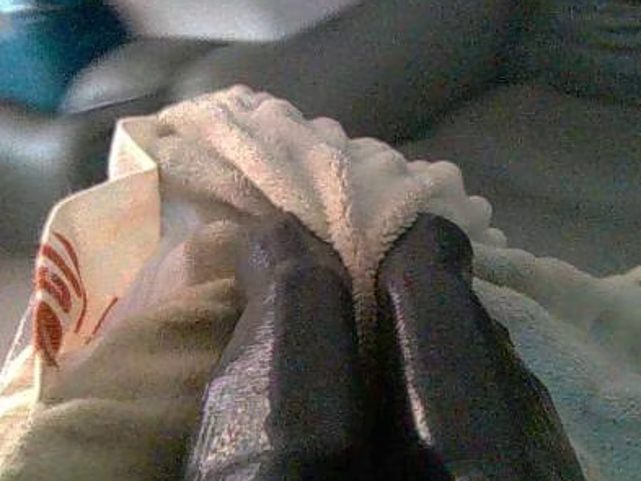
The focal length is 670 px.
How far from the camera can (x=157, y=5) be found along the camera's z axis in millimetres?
931

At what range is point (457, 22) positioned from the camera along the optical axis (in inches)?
37.82

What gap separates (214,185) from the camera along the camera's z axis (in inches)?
4.80

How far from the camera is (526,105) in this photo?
95.7 cm

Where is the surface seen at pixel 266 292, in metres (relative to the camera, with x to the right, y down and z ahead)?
(-0.006, 0.006, 0.075)

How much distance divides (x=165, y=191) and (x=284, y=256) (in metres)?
0.055

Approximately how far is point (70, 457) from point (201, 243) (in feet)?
0.184

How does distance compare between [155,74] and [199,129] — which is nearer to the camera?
[199,129]

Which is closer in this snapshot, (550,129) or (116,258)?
(116,258)

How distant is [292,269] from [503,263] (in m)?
0.062

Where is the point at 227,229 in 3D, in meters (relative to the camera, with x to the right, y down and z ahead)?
(-0.016, -0.002, 0.116)

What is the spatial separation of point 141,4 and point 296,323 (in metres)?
0.986

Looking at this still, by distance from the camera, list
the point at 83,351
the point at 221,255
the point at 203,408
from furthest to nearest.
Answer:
the point at 221,255
the point at 83,351
the point at 203,408

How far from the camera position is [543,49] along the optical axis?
3.292ft

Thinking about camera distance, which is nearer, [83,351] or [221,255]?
[83,351]

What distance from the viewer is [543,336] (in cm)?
10.5

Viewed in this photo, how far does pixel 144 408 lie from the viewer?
7.8cm

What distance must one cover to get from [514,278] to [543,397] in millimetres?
60

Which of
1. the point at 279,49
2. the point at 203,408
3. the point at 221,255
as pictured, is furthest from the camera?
the point at 279,49

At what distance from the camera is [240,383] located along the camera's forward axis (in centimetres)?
6.3

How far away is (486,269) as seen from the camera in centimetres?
12.5

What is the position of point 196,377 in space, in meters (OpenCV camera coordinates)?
(-0.016, 0.018, 0.087)

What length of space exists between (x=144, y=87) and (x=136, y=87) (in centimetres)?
1.5
